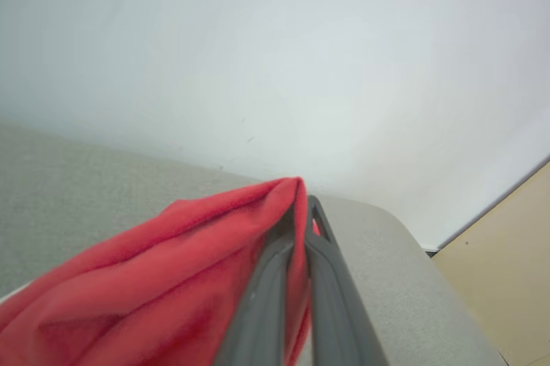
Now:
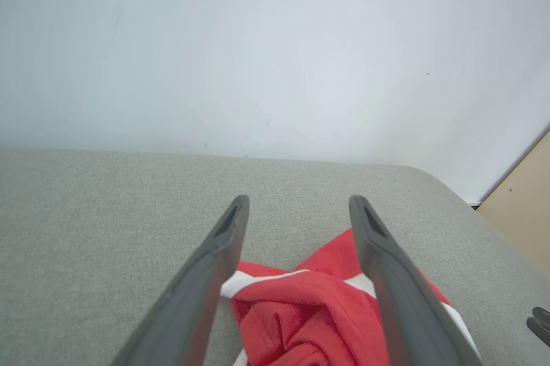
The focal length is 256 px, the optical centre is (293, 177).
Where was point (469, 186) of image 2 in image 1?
[431, 232]
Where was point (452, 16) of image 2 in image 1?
[443, 76]
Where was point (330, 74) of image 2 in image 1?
[321, 105]
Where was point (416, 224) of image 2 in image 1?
[374, 270]
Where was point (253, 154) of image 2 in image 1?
[229, 166]
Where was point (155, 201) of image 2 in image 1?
[112, 207]
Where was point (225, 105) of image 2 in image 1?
[211, 114]
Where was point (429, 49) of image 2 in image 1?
[417, 102]
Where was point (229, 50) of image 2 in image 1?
[226, 62]
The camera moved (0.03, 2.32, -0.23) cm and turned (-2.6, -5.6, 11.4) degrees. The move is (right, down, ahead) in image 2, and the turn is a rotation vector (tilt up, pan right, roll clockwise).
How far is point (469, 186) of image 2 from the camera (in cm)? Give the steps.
Match in image 1: (431, 232)
Lens distortion: small
Corrected for the turn = (431, 232) rotated by (2.6, 5.6, -11.4) degrees = (472, 191)
Shift in y = 191 − 186 = 5 px, too small to triangulate
Depth ≈ 109.4 cm
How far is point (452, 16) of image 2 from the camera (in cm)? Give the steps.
Match in image 1: (443, 76)
Lens distortion: too large to triangulate
Depth ≈ 55.3 cm
